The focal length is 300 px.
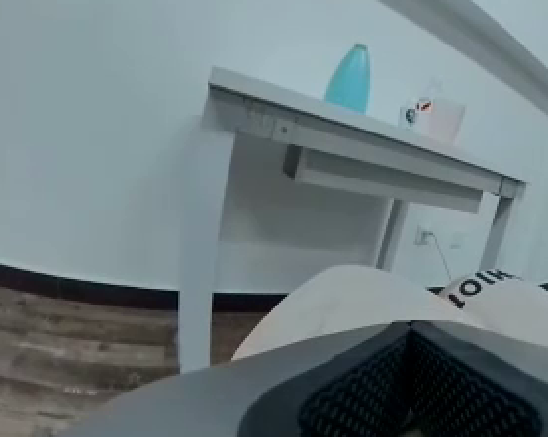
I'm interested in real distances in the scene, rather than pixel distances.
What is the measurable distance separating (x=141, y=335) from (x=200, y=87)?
786 millimetres

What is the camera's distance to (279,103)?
0.413 m

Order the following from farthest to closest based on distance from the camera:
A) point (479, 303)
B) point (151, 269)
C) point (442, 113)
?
point (151, 269) → point (442, 113) → point (479, 303)

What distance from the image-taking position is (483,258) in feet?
2.255

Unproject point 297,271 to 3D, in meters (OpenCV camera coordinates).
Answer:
(0.085, 0.206, 1.187)

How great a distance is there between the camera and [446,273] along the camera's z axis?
1.401 metres

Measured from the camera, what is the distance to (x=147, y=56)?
893 mm

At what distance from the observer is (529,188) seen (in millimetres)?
1376

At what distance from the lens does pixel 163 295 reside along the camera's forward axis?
3.698 ft

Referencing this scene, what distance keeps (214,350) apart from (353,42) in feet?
3.761

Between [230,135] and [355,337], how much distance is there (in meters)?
0.372

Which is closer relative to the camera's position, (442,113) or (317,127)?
(317,127)

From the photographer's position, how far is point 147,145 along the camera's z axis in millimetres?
978

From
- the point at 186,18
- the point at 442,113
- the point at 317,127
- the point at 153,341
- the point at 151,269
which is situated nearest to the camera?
the point at 317,127

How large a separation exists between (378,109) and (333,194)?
38.0cm

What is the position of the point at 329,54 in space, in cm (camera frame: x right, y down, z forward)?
(16.2, -58.0, 96.9)

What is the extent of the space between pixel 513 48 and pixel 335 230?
1256mm

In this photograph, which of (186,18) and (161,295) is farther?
(161,295)

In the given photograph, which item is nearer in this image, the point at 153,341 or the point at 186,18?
the point at 186,18

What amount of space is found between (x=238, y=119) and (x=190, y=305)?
0.941 ft

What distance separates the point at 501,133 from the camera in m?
1.210

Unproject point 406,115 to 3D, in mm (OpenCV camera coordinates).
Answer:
(404, -330, 852)

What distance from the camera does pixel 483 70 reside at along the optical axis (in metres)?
1.080
